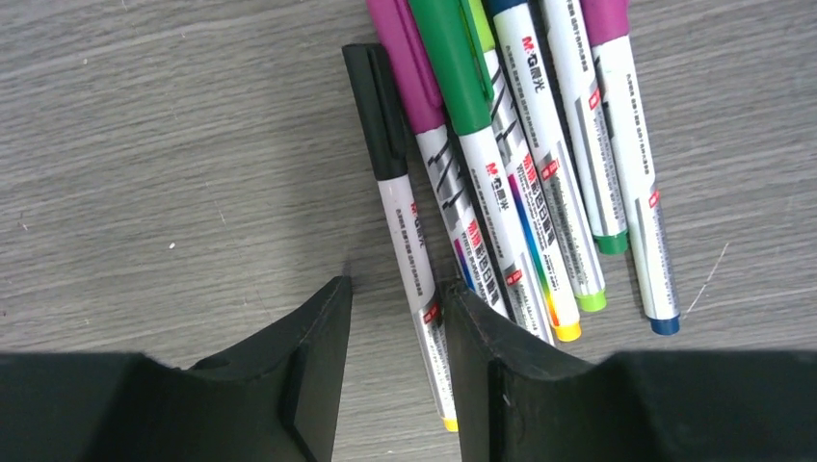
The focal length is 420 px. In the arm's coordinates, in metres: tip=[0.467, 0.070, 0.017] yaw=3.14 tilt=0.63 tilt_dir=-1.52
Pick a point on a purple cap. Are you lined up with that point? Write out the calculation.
Purple cap: pixel (412, 89)
Going straight down, the gripper lands at: (395, 286)
Gap right in the image ≈ 0.006 m
Gap up in the image ≈ 0.065 m
Image right, in the arm's axes = (cos(yaw), sin(yaw)) = (cos(3.14), sin(3.14)) = (-1.000, 0.002)
Image up, in the arm's axes = (-sin(yaw), cos(yaw)) = (-0.002, -1.000)
Move = gap right × image right + gap up × image up = 0.006 × (-1.000, 0.002) + 0.065 × (-0.002, -1.000) = (-0.006, -0.065) m
New position = tip + move = (0.467, 0.070) + (-0.006, -0.065) = (0.461, 0.005) m
Distance to move = √((-0.006)² + (-0.065)²) = 0.065 m
Lined up (within 0.02 m)? 0.065 ≥ 0.02, so no
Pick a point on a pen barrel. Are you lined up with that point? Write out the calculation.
Pen barrel: pixel (440, 163)
Going straight down, the gripper lands at: (395, 286)
Gap right in the image ≈ 0.015 m
Gap up in the image ≈ 0.044 m
Image right, in the arm's axes = (cos(yaw), sin(yaw)) = (cos(3.14), sin(3.14)) = (-1.000, 0.002)
Image up, in the arm's axes = (-sin(yaw), cos(yaw)) = (-0.002, -1.000)
Move = gap right × image right + gap up × image up = 0.015 × (-1.000, 0.002) + 0.044 × (-0.002, -1.000) = (-0.015, -0.044) m
New position = tip + move = (0.467, 0.070) + (-0.015, -0.044) = (0.452, 0.026) m
Distance to move = √((-0.015)² + (-0.044)²) = 0.046 m
Lined up (within 0.02 m)? 0.046 ≥ 0.02, so no
